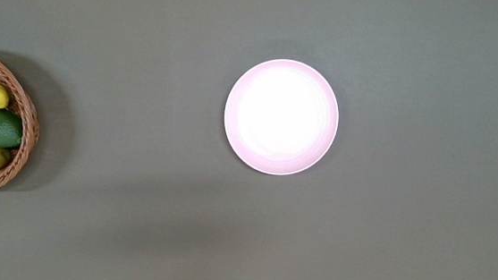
Q1. 30 cm wide hole, the pink plate located at 282,115 pass or not
A1. Yes.

Q2. If I'm looking through this camera, how far away is the pink plate located at 282,115? Use centimeters.
A2. Approximately 61.9 cm.

